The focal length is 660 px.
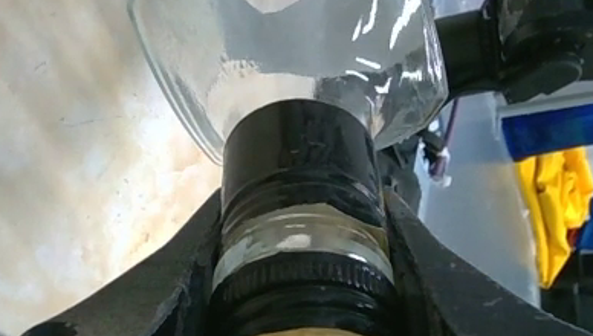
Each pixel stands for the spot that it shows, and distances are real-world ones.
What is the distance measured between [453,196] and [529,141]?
1.175 feet

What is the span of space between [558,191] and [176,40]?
91.5 centimetres

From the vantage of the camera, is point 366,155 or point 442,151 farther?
point 442,151

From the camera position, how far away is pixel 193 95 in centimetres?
14.5

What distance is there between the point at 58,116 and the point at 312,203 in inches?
4.71

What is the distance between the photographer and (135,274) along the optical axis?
3.84 inches

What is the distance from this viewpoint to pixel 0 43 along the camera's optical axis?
178mm

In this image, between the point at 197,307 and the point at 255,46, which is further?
the point at 255,46

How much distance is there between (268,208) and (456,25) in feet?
1.31

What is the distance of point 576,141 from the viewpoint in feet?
2.88

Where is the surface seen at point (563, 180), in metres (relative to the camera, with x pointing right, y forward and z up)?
(0.392, 0.968, -0.018)

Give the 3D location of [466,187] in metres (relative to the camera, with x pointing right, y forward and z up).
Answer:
(0.167, 0.648, -0.018)

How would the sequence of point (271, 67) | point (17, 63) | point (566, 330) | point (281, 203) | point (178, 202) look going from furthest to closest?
point (178, 202) > point (17, 63) > point (271, 67) > point (281, 203) > point (566, 330)

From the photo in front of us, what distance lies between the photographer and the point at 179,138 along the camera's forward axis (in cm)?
24.6

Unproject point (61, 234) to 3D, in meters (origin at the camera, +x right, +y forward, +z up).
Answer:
(-0.067, 0.191, -0.019)

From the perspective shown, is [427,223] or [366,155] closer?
[366,155]

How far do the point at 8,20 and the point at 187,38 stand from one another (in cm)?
7.0

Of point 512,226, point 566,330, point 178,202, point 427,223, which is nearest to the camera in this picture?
point 566,330

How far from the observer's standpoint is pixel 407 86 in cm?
14.4

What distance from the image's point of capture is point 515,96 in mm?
461

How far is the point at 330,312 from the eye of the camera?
0.09 metres

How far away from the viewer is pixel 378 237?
101 millimetres

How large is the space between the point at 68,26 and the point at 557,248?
0.95 m
